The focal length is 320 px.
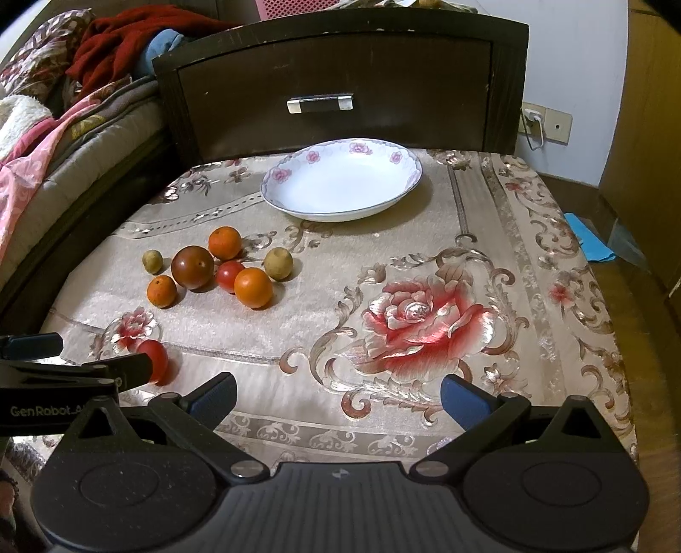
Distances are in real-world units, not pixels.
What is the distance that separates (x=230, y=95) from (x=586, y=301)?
512 millimetres

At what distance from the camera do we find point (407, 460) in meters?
0.166

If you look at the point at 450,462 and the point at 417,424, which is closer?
the point at 450,462

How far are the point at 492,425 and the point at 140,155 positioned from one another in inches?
22.42

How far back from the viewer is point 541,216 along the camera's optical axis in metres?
0.290

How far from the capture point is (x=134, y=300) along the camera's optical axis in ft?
0.921

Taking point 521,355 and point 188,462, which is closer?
point 188,462

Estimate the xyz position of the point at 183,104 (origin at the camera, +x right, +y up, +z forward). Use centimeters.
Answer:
(-25.7, 31.4, 38.5)

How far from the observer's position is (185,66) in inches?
13.15

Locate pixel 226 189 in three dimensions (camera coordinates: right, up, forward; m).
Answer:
(-0.165, 0.158, 0.406)

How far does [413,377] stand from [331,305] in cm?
8.9

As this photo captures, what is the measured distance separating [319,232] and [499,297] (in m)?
0.185

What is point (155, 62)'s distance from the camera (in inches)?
12.67

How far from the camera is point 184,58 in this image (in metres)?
0.323

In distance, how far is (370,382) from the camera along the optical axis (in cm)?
20.4

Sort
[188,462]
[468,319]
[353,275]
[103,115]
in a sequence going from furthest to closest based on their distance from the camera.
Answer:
[103,115] > [353,275] > [468,319] > [188,462]

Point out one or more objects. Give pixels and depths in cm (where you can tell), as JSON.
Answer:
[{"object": "large dark tomato", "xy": [193, 268], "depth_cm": 26.2}, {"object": "red oval tomato", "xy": [154, 360]}, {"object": "wooden cabinet", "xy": [651, 128]}, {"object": "floor", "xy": [631, 319]}, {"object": "red cherry tomato", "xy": [230, 275], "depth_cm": 25.9}, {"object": "white floral plate", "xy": [341, 187], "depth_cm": 35.5}]

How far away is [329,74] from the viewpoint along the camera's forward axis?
339 mm
